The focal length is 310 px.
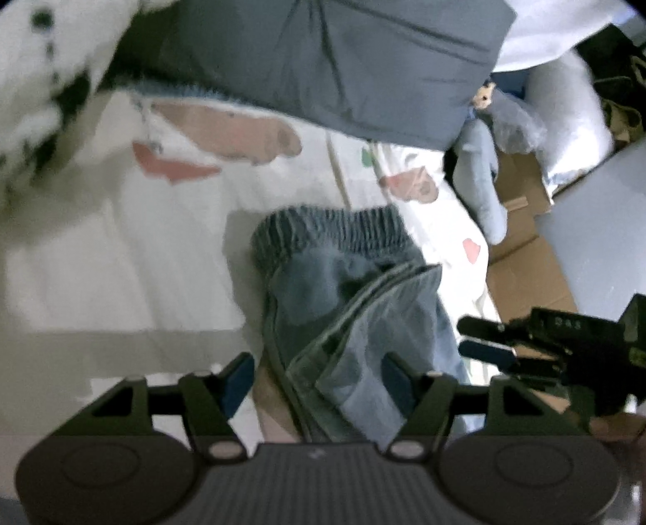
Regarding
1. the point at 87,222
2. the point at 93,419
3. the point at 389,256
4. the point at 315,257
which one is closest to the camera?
the point at 93,419

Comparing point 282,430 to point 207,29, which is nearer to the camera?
point 282,430

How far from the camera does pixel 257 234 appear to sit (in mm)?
231

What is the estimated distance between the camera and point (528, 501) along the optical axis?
0.034 m

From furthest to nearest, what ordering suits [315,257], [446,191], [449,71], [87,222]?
[446,191] > [449,71] > [315,257] > [87,222]

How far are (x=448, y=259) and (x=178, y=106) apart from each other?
482 millimetres

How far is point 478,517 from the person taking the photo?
3.4 cm

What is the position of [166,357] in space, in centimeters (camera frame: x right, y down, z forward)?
(-8.8, 5.3, 15.3)

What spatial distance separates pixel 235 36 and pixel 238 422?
15.02 inches

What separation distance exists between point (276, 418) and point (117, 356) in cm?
10.1

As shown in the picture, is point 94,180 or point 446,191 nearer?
point 94,180

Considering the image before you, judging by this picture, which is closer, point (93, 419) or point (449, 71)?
point (93, 419)

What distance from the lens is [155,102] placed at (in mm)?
262

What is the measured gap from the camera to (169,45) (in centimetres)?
24.8

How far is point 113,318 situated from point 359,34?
44.3 centimetres

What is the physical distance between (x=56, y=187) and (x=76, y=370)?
4.71 inches

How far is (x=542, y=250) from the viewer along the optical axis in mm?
682

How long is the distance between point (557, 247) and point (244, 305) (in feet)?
2.800

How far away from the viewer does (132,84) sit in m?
0.254

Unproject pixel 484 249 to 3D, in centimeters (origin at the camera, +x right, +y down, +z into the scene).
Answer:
(35.0, -3.2, 61.1)

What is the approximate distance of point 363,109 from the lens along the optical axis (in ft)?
1.522

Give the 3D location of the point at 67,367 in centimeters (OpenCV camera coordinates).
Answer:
(-12.9, 5.0, 11.0)

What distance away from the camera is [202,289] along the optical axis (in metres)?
0.195
